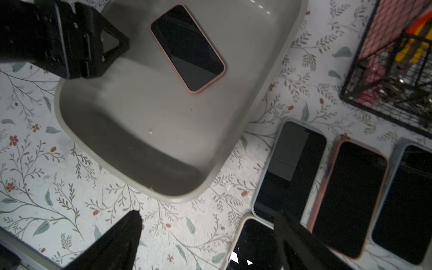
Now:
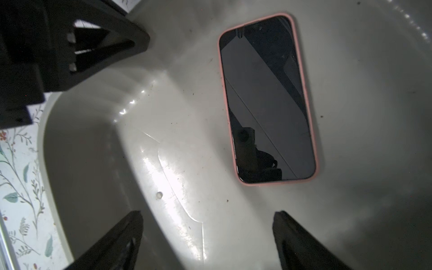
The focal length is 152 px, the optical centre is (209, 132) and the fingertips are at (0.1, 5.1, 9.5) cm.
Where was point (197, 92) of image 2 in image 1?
[150, 62]
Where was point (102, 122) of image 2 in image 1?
[93, 107]
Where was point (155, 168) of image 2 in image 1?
[139, 116]
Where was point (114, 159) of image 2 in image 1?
[110, 127]
